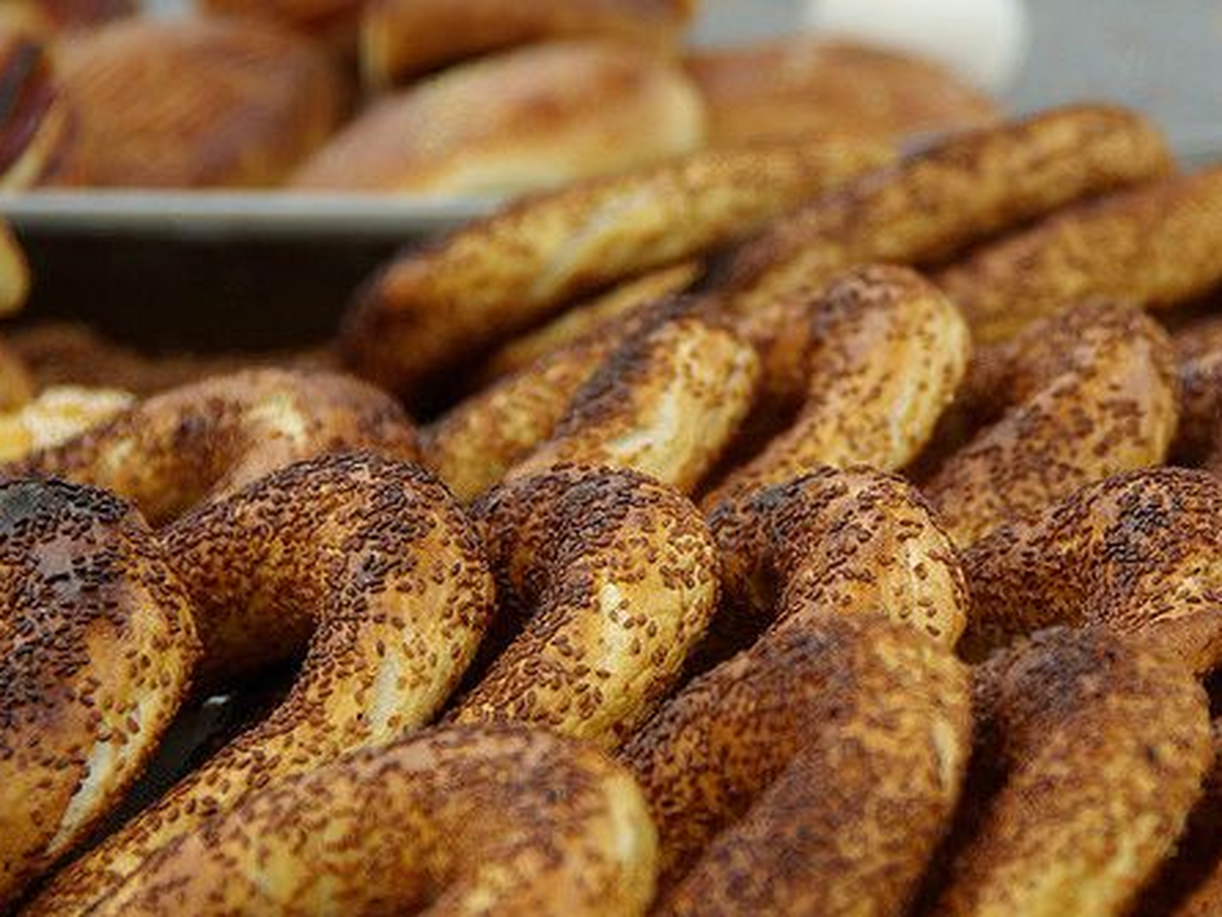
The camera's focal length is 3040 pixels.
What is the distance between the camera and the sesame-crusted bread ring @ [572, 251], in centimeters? 62.7 centimeters
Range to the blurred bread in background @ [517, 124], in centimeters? 88.2 centimeters
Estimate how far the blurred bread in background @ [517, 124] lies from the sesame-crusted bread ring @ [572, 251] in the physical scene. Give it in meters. 0.266 meters
